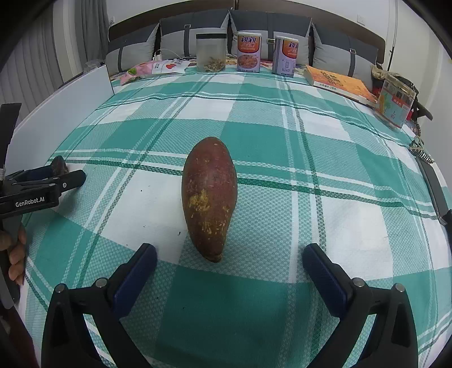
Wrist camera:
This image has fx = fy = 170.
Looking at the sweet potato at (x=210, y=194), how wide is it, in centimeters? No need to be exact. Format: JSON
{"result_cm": 4}
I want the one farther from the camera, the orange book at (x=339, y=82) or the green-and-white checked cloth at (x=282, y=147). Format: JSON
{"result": "orange book"}
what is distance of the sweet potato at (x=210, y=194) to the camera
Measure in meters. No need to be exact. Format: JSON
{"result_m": 0.10}
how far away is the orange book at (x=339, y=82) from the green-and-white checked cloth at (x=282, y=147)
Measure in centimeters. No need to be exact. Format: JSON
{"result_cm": 39}
